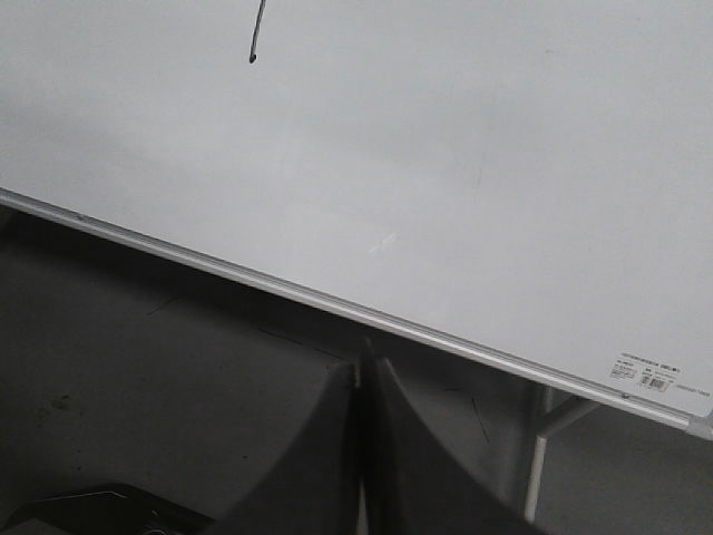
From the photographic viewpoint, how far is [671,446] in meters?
1.070

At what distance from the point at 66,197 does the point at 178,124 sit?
0.152m

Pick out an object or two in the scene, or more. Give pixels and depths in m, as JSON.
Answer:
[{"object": "pale stand leg", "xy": [540, 457], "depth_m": 1.024}, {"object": "dark floor", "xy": [135, 380], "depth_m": 1.137}, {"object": "small label", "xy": [646, 378], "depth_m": 0.457}]

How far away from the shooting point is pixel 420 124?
16.32 inches

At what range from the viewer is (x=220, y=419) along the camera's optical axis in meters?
1.109

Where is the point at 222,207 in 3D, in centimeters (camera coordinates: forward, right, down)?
(49.2, -11.7, -4.2)

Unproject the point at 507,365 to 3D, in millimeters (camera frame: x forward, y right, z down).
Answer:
(482, 135, 96)

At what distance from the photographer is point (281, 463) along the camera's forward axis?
0.077 metres

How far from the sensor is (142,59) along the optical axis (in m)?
0.450

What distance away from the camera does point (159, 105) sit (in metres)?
0.464

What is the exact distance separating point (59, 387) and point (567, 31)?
3.743ft

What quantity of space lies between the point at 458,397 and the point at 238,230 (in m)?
0.802

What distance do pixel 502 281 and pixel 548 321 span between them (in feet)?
0.170

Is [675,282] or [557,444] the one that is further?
[557,444]

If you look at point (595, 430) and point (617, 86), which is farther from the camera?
point (595, 430)

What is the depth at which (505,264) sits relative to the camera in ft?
1.463

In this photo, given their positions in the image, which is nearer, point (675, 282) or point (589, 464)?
point (675, 282)

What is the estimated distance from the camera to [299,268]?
49.9cm
